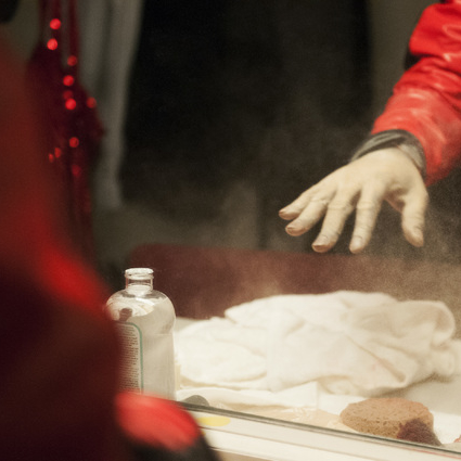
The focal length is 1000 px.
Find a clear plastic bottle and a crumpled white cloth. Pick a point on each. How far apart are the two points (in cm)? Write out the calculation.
Clear plastic bottle: at (144, 334), depth ≈ 110.5 cm
Crumpled white cloth: at (324, 345), depth ≈ 116.5 cm
Offset in the image plane ≈ 20.2 cm
Depth offset = 116.5 - 110.5 = 6.0 cm
Total distance = √(offset in the image plane² + depth offset²) = √(20.2² + 6.0²) = 21.1 cm
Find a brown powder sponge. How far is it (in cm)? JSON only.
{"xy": [384, 415], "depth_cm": 106.5}
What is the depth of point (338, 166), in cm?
112.7
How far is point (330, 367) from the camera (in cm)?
115.3
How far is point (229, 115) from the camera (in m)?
1.18
